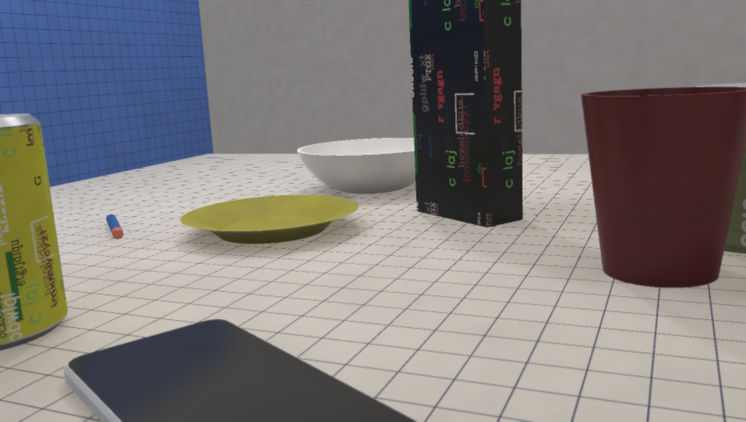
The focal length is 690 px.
How far from the camera would you say the bowl seen at x=362, y=167 is? Answer: The range from the camera to the bowl seen at x=362, y=167 is 66.3 cm.
How far from the camera would you say the plate seen at x=270, y=217 is? Answer: The range from the camera to the plate seen at x=270, y=217 is 59.3 cm.
How far from the camera would you say the spot at x=430, y=139 is? Answer: The range from the camera to the spot at x=430, y=139 is 57.4 cm.
